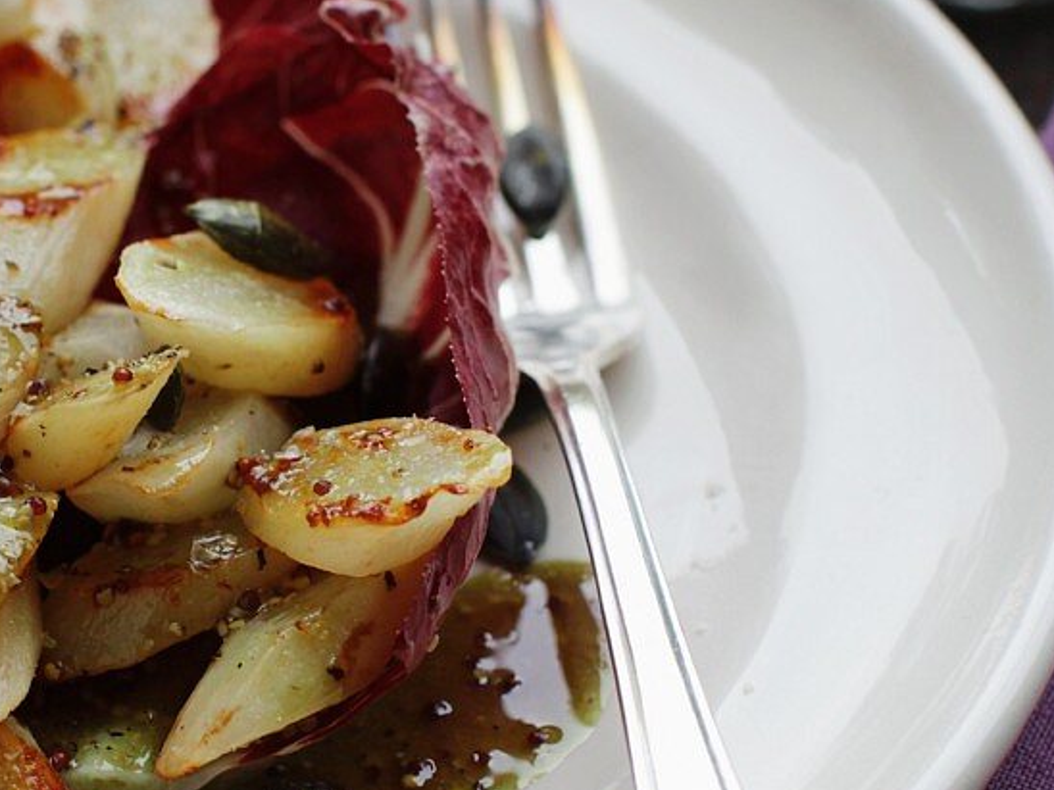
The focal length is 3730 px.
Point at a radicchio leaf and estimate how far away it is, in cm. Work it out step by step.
Position in the image: (372, 223)
Edge pixels: (308, 25), (424, 654)
Size in pixels = sqrt((424 - 308)^2 + (654 - 25)^2) = 640 px
Physical size ≈ 7.9 cm
Distance = focal length * physical size / size in pixels = 3730 * 7.9 / 640 = 46.0 cm
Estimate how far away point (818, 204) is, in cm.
47.9
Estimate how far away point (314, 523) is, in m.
0.403
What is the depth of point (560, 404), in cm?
44.9
